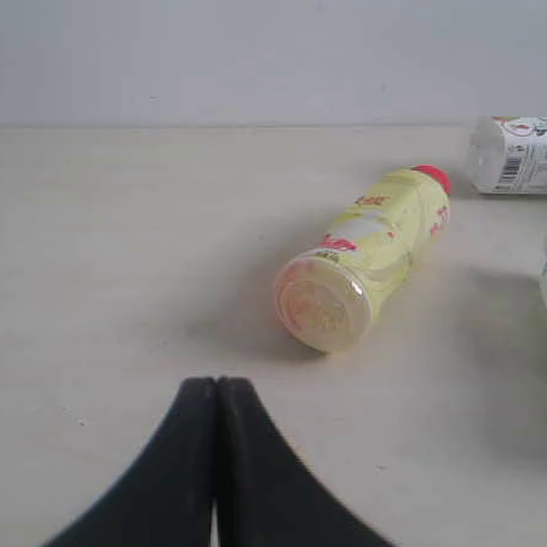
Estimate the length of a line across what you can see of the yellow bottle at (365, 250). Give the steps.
Real span ≈ 5.6 cm
Endpoints: (336, 219), (398, 286)
Span in the image = √((398 − 336)² + (286 − 219)²) = 91 px
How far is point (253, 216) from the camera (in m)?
0.510
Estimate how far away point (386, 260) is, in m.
0.354
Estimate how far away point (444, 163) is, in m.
0.604
